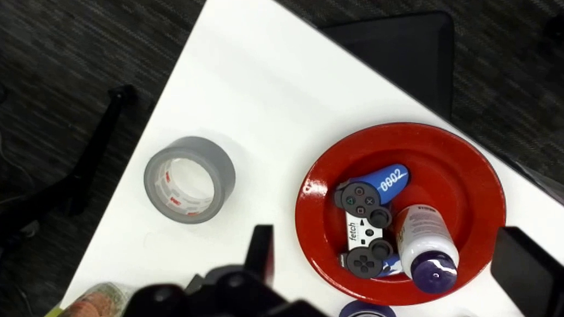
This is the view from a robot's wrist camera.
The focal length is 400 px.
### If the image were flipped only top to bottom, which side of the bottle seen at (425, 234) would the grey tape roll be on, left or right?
left

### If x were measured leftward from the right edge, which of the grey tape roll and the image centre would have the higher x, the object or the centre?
the object

